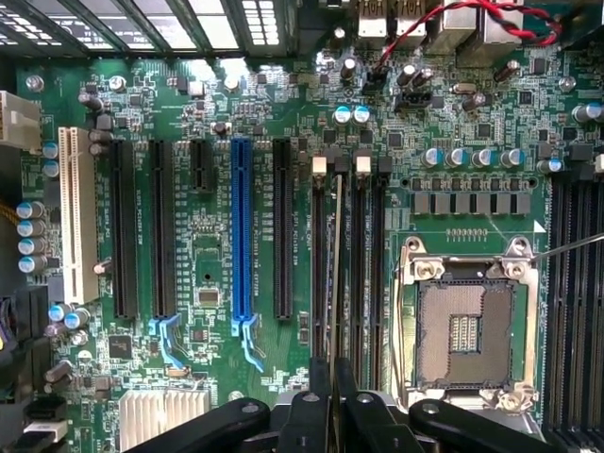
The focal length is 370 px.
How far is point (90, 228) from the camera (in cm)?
18.7
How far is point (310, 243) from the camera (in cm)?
19.5
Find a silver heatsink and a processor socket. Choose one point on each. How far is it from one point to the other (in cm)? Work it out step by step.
Silver heatsink: pixel (162, 415), depth: about 19.3 cm
Processor socket: pixel (467, 335), depth: about 19.7 cm
Difference in the image plane: about 16.6 cm
Depth difference = 19.7 - 19.3 = 0.4 cm
Straight-line distance = sqrt(difference in the image plane^2 + depth difference^2) = sqrt(16.6^2 + 0.4^2) = 16.6 cm
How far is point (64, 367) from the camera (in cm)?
19.5
